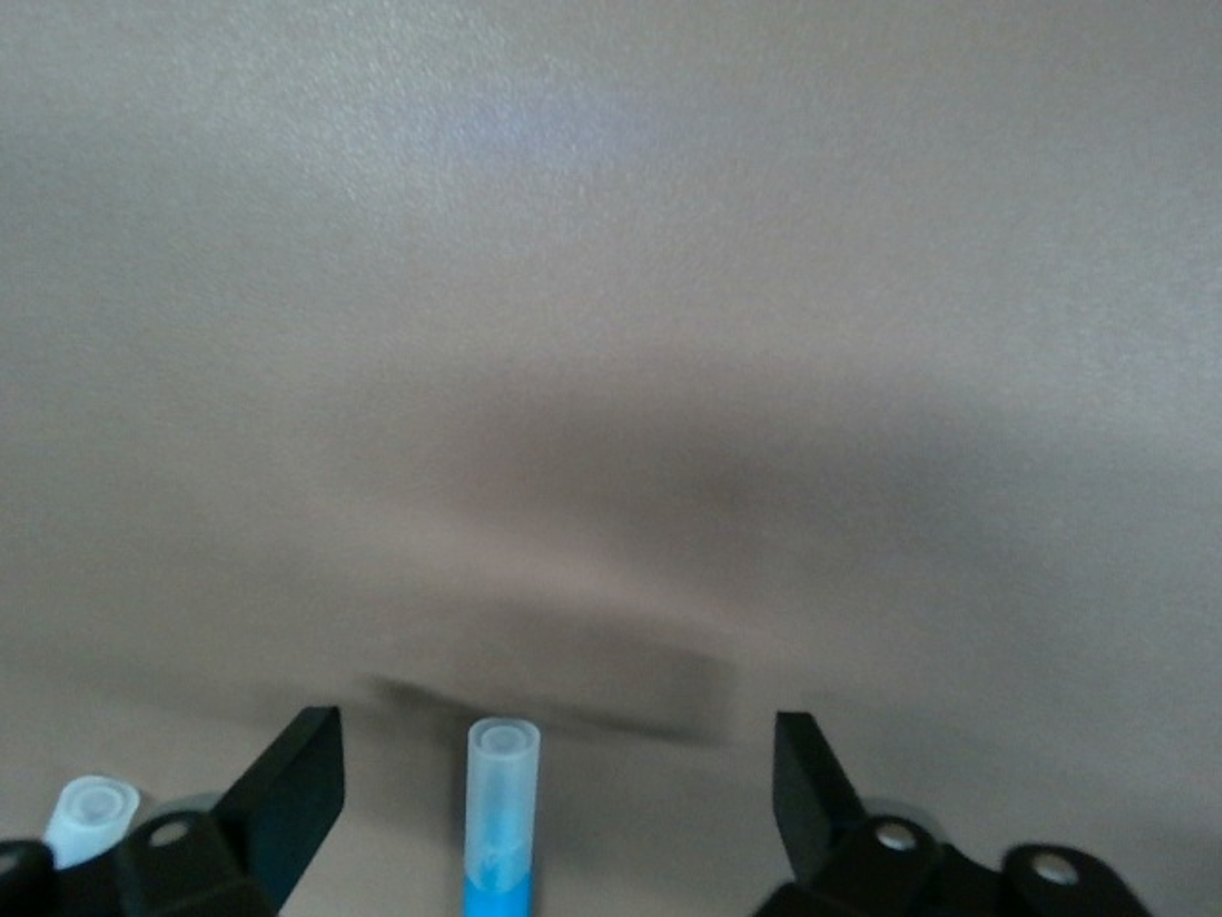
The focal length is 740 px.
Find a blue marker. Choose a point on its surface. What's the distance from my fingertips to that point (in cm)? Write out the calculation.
Where the fingertips would meet: at (566, 730), depth: about 16.4 cm
Blue marker: at (503, 746), depth: about 16.3 cm
Ahead = object depth - fingertip depth = 16.3 - 16.4 = -0.1 cm
Right of the fingertips: about -1.4 cm
Down from the fingertips: about 0.3 cm
Straight-line distance = sqrt(ahead^2 + right^2 + down^2) = sqrt((-0.1)^2 + (-1.4)^2 + 0.3^2) = 1.4 cm
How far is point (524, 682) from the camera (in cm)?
16.2
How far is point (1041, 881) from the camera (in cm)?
9.4
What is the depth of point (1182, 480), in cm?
14.8
